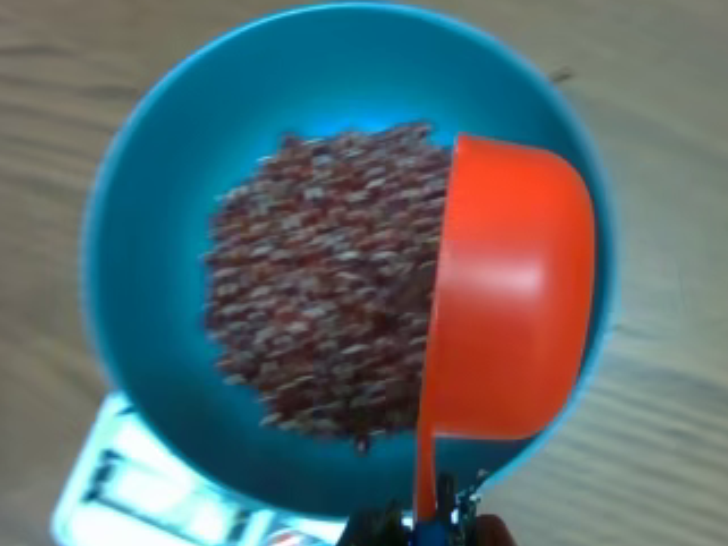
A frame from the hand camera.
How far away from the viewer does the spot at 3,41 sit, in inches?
14.4

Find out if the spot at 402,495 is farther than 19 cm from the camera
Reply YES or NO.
YES

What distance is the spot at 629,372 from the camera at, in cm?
32.0

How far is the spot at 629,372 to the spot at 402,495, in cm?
13.6

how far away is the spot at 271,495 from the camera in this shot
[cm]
23.0

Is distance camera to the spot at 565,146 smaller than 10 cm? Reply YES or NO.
NO

